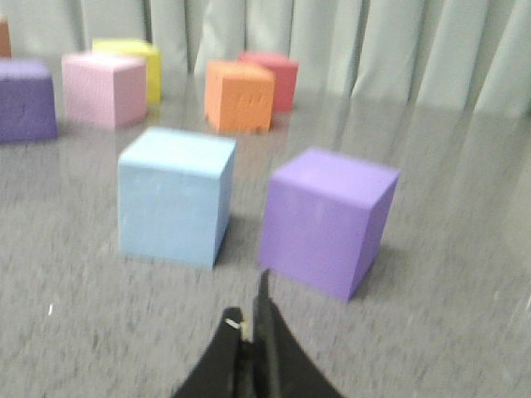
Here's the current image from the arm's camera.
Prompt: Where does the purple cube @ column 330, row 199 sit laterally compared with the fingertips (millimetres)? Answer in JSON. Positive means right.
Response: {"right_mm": 43}

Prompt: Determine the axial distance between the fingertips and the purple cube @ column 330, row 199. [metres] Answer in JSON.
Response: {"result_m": 0.134}

